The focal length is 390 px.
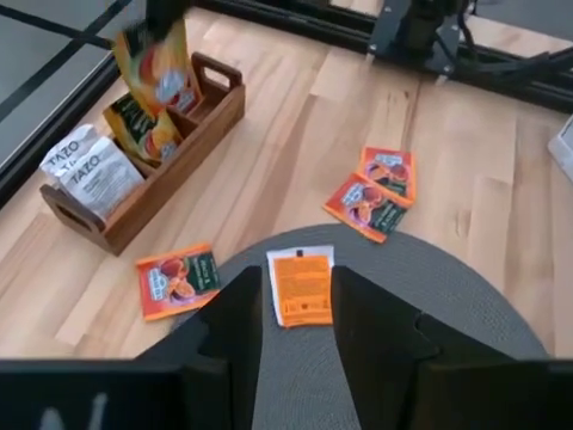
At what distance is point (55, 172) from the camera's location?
33.9cm

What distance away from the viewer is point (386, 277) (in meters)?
0.398

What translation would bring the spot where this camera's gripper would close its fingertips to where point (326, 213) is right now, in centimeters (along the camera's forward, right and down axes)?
(32.4, 4.0, -2.2)

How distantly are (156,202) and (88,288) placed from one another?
10.8cm

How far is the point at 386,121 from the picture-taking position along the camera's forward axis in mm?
521

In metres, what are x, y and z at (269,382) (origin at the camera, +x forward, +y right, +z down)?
(0.333, -0.015, 0.146)

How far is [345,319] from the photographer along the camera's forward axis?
0.298 ft

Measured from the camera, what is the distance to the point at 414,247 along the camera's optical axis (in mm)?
420

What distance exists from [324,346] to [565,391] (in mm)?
334

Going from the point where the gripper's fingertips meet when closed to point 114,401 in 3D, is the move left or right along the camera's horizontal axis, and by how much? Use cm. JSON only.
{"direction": "left", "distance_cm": 1.9}

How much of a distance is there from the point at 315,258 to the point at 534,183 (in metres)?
0.301

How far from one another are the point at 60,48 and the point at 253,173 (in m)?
1.879

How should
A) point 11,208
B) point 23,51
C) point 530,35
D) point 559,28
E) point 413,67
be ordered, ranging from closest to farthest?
point 11,208 → point 413,67 → point 530,35 → point 23,51 → point 559,28

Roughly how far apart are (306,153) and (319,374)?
10.02 inches

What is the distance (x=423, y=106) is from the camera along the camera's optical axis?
0.543m

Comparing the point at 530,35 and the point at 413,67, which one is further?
the point at 530,35

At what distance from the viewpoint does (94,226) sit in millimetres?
336

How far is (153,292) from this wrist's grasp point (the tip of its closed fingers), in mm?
287

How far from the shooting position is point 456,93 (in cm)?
56.5

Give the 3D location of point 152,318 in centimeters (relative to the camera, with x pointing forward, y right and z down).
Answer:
(34.8, -12.4, 9.5)

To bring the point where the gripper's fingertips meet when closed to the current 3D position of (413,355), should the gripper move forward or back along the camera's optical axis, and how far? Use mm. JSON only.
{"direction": "back", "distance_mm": 49}

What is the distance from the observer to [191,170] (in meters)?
0.438

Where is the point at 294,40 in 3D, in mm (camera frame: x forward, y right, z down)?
(595, 11, -268)

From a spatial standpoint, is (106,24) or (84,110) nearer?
(84,110)

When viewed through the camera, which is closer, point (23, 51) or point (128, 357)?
point (128, 357)

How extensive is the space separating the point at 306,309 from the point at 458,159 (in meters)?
0.286

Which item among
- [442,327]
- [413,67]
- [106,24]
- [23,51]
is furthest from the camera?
[106,24]
